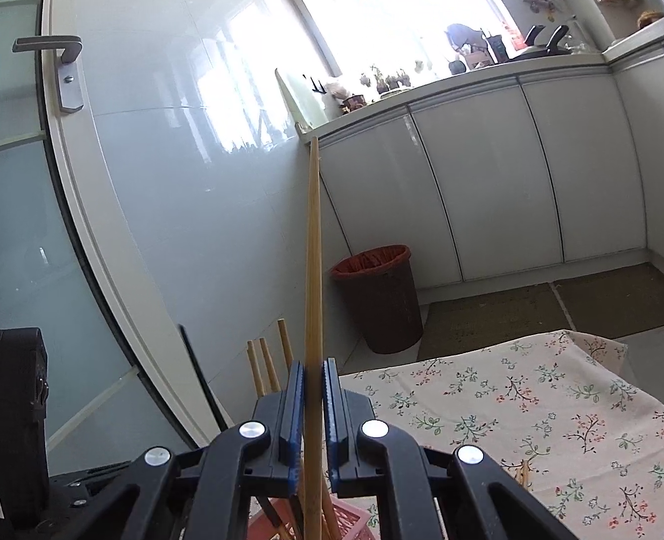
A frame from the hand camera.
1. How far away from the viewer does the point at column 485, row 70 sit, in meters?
0.734 meters
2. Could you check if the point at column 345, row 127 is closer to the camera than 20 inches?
nope
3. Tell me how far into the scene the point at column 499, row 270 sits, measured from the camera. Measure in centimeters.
98.4 centimeters
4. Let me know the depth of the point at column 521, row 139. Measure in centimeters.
78.2 centimeters
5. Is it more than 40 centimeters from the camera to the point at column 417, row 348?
yep
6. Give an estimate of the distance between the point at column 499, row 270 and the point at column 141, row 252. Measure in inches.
42.2 inches
